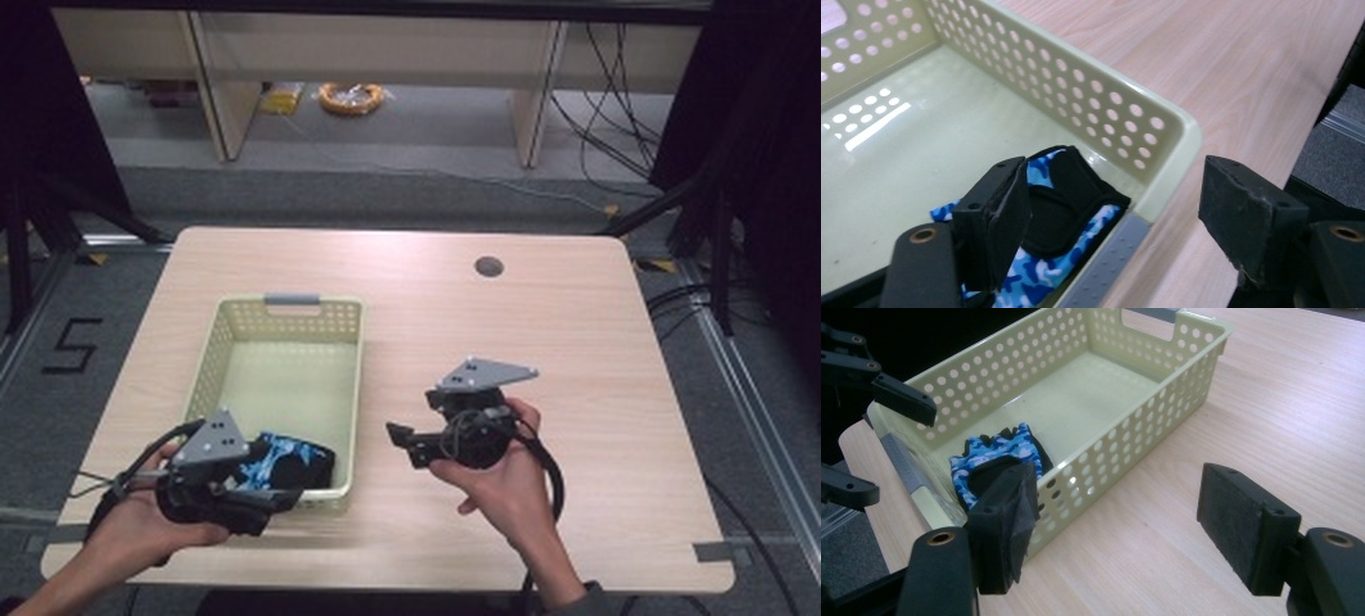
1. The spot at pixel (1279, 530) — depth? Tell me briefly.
Roughly 6.8 centimetres from the viewpoint.
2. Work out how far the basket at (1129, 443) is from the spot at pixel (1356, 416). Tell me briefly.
About 23.4 centimetres apart.
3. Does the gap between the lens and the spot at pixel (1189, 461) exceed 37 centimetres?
No
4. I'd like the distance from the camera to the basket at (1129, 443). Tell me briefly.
It's roughly 23.8 centimetres from the lens.
